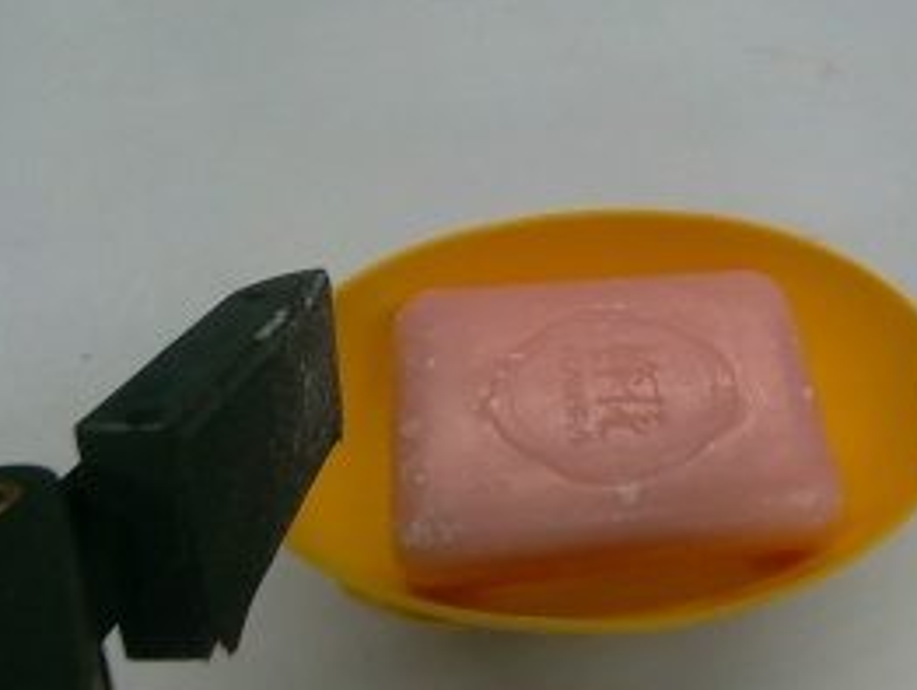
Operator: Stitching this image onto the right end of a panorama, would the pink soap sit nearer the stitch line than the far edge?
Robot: no
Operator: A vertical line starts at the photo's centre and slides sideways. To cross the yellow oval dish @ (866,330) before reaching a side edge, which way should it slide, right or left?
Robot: right
